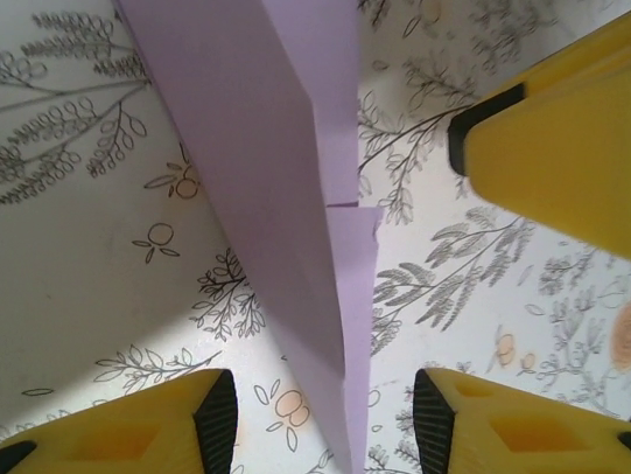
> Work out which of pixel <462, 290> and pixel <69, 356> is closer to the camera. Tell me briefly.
Of pixel <462, 290> and pixel <69, 356>, nearest the camera position is pixel <69, 356>.
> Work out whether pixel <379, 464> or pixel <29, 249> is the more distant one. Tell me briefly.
In this photo, of pixel <379, 464> and pixel <29, 249>, the more distant one is pixel <379, 464>.
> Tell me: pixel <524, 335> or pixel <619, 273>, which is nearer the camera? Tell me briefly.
The nearer to the camera, of pixel <524, 335> and pixel <619, 273>, is pixel <524, 335>.
